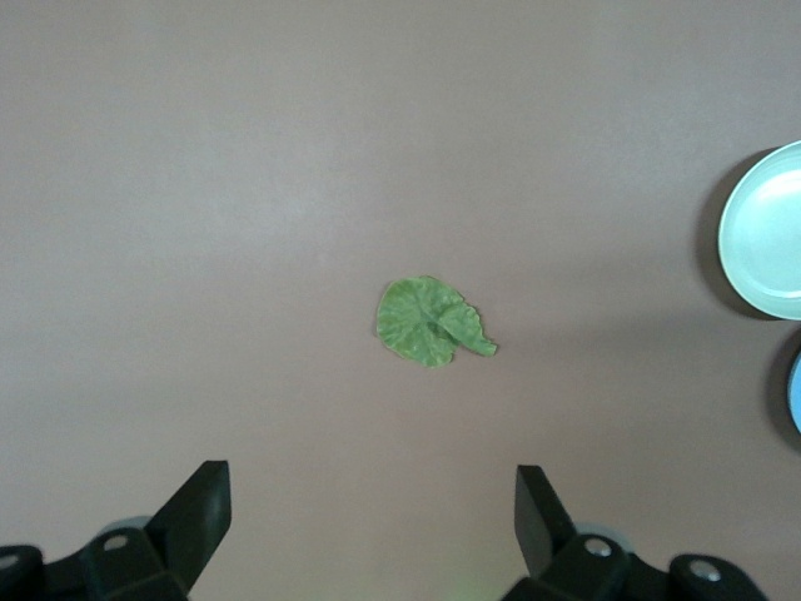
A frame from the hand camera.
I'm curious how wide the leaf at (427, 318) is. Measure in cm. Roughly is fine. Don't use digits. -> Twelve centimetres
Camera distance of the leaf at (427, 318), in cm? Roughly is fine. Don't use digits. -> Fifty-eight centimetres
